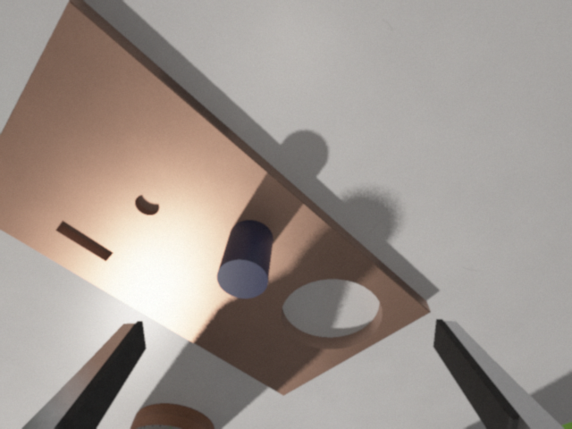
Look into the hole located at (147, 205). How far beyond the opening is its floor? Around 0.4 cm.
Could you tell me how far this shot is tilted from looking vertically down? Around 32°.
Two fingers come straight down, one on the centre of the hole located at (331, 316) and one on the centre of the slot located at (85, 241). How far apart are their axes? Around 12.6 cm.
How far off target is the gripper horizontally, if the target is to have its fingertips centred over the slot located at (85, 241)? Around 10.0 cm.
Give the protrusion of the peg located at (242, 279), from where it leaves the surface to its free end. Around 2.7 cm.
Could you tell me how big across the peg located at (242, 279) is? Around 2.0 cm.
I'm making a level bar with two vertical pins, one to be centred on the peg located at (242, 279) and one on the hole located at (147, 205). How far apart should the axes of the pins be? Around 4.7 cm.
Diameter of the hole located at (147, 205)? Around 1.1 cm.
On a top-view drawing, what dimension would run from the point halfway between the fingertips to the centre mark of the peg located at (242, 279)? Around 2.5 cm.
